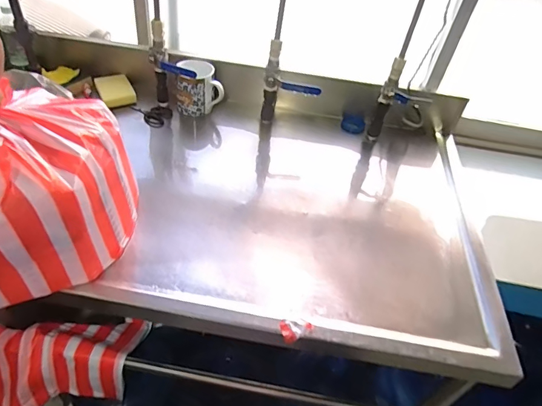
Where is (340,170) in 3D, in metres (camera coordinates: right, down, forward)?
(0.177, -0.082, 1.117)

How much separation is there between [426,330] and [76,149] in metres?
0.580

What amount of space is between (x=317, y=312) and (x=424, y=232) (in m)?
0.276

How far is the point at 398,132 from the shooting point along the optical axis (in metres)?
1.048

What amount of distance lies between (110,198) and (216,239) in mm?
206

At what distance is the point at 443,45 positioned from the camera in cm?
97.2

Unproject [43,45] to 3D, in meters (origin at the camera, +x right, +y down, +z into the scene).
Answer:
(-0.551, -0.381, 1.000)

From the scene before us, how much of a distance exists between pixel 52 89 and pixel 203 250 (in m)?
0.535

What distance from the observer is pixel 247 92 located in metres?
1.011

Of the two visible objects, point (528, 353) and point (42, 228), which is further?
point (528, 353)

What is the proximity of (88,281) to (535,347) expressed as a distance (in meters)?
1.180

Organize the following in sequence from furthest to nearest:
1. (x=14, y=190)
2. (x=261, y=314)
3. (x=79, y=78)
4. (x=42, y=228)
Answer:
(x=79, y=78) → (x=261, y=314) → (x=42, y=228) → (x=14, y=190)

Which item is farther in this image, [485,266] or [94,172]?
[485,266]

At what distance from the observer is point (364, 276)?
0.742 metres

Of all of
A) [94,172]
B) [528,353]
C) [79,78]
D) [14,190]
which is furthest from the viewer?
[528,353]

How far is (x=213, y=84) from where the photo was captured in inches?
37.80

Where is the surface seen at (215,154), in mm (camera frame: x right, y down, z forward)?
(-143, -124, 1084)

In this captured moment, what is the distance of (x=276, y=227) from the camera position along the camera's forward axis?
80.4 cm

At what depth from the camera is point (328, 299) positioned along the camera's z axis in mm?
698

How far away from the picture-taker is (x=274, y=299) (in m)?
0.691

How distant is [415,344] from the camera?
2.099ft

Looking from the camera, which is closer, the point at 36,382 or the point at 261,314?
the point at 261,314

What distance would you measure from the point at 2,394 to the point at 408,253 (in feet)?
3.103
